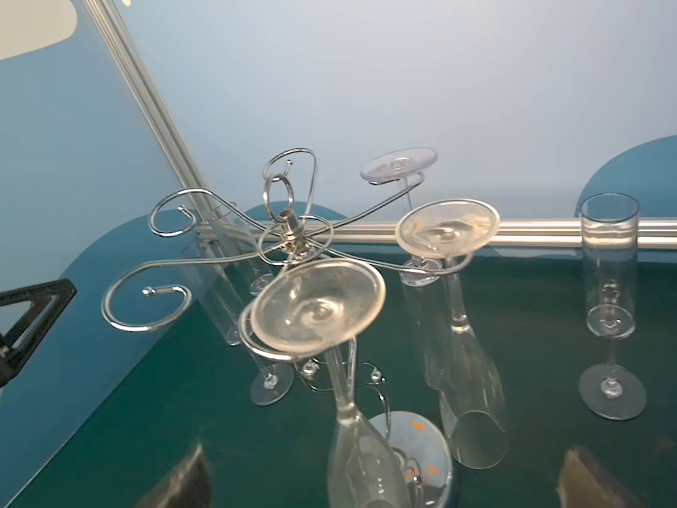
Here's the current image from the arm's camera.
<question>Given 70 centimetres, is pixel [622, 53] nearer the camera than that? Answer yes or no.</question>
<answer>Yes</answer>
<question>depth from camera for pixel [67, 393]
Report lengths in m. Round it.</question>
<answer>Roughly 0.80 metres</answer>
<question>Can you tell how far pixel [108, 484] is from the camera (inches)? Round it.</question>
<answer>Roughly 25 inches</answer>
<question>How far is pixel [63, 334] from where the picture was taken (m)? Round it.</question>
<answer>Roughly 0.79 metres</answer>
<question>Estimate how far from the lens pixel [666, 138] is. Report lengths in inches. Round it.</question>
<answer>Roughly 19 inches</answer>
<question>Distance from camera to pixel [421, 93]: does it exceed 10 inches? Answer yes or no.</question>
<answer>Yes</answer>
